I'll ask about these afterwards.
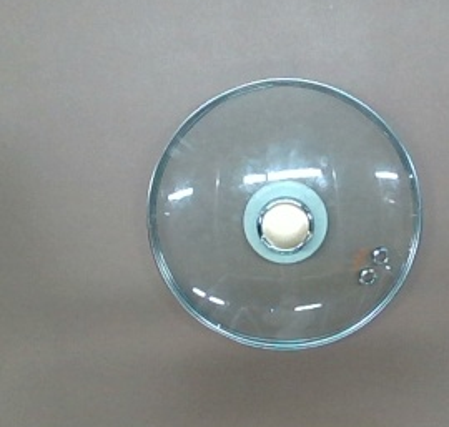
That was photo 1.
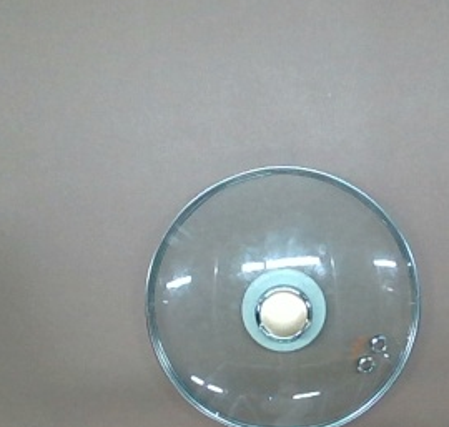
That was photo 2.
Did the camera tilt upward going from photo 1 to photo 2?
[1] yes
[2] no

[1]

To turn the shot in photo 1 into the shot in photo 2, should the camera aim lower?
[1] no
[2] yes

[1]

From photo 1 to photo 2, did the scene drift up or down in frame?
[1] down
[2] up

[1]

